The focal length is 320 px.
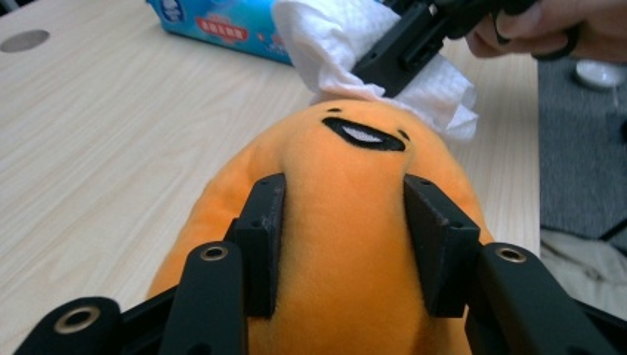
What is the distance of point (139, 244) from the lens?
0.189m

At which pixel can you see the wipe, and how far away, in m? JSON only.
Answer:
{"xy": [333, 45], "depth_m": 0.125}

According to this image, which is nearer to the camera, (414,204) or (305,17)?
(414,204)

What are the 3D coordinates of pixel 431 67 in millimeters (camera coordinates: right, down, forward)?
(54, -50, 144)

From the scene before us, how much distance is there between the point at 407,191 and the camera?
9.3cm

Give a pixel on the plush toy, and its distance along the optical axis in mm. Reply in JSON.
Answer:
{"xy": [348, 252], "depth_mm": 84}

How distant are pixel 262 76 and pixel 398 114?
0.198 m

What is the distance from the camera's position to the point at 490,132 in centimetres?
23.5

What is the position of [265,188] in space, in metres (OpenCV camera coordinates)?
(-0.013, 0.003, 0.089)

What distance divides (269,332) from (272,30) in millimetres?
255

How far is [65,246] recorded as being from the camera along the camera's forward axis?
0.190 m

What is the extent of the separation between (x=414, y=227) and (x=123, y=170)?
0.214 metres

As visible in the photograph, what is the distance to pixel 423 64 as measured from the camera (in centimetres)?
13.6

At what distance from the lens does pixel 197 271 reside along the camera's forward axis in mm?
62

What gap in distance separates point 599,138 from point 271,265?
137.5cm

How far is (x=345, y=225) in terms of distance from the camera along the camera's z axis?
0.087 meters

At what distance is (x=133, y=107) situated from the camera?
0.886 ft

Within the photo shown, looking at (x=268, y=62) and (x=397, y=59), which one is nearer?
(x=397, y=59)

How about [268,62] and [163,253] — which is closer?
[163,253]
